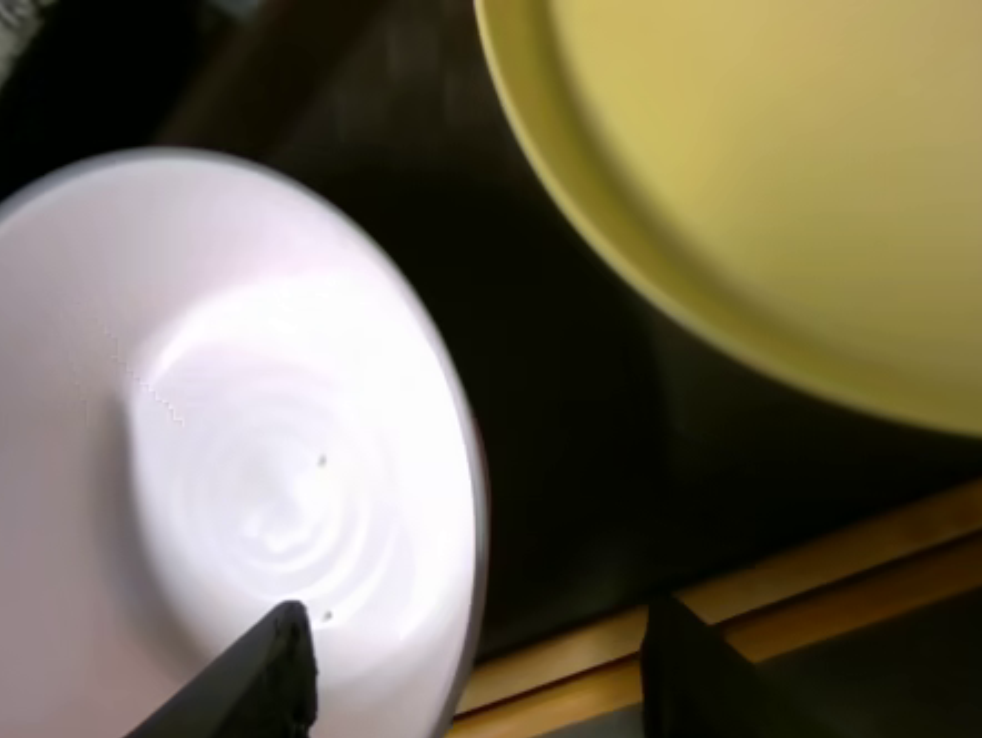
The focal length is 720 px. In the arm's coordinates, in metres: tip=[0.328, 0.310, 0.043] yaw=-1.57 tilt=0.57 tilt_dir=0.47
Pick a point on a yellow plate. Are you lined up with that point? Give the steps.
Yellow plate: pixel (867, 176)
Going straight down, the gripper lands at: (535, 589)
Error right in the picture ≈ 0.060 m
Error up in the picture ≈ 0.076 m
Picture right, in the arm's axes = (cos(yaw), sin(yaw)) = (cos(-1.57), sin(-1.57)) = (0.001, -1.000)
Picture up, in the arm's axes = (-sin(yaw), cos(yaw)) = (1.000, 0.001)
Move = error right · picture right + error up · picture up = 0.060 · (0.001, -1.000) + 0.076 · (1.000, 0.001) = (0.076, -0.060) m
Goal = tip + move = (0.328, 0.310) + (0.076, -0.060) = (0.404, 0.250) m
Distance to move = √(0.076² + (-0.060)²) = 0.097 m
Lined up (within 0.02 m)? 0.097 ≥ 0.02, so no
